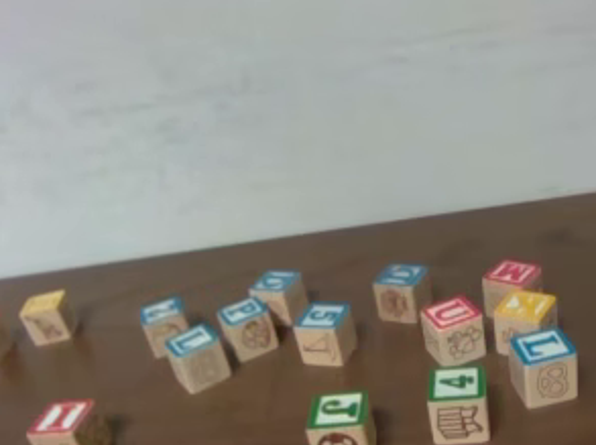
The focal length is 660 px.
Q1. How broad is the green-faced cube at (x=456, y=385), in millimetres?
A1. Probably around 30 millimetres.

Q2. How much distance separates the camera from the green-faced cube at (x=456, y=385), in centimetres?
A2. It's 34.9 centimetres away.

